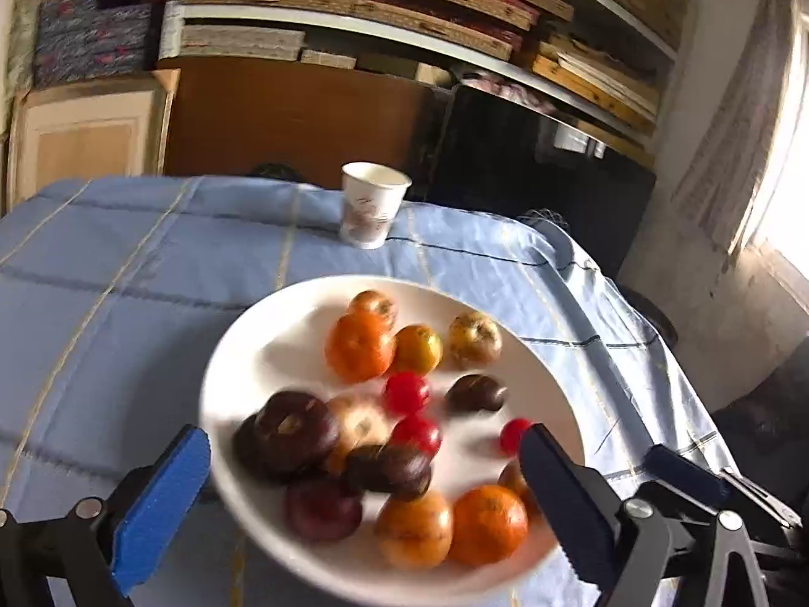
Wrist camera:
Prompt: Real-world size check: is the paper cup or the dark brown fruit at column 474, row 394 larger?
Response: The paper cup.

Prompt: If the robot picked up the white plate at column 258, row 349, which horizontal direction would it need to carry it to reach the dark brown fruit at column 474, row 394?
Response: Right.

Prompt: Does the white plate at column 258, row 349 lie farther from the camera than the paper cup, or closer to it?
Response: Closer.

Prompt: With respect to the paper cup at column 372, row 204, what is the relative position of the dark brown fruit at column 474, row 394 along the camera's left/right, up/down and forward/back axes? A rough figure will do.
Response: 3 inches right / 7 inches down / 5 inches back.

